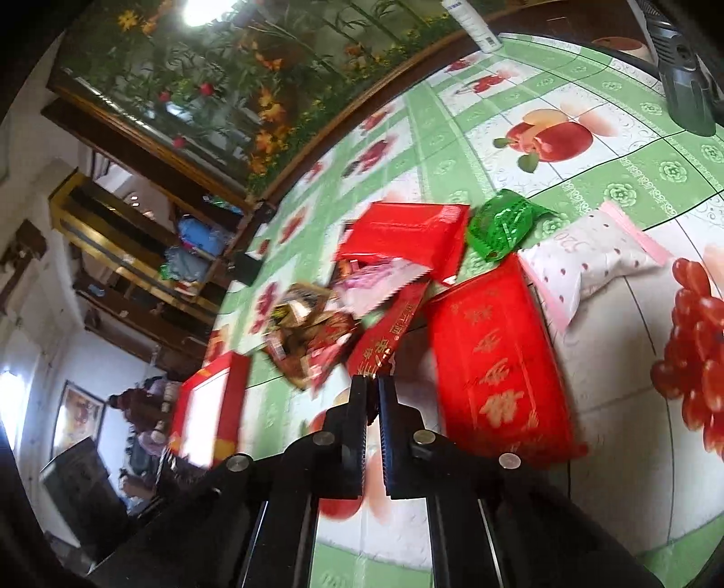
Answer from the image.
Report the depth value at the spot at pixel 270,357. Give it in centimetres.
Approximately 22.1 centimetres.
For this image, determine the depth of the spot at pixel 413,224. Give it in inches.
7.2 inches.
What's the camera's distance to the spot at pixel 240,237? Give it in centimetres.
Depth: 149.5 centimetres.
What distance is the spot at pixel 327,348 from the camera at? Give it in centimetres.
About 17.9 centimetres.
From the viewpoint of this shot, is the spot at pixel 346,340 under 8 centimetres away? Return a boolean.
False
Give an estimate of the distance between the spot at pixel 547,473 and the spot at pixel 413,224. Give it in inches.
They're about 6.6 inches apart.
